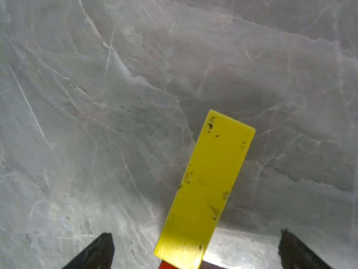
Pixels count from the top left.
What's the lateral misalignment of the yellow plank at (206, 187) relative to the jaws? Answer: Right: 0.4 in.
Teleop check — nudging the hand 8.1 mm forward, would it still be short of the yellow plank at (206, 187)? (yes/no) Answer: Yes.
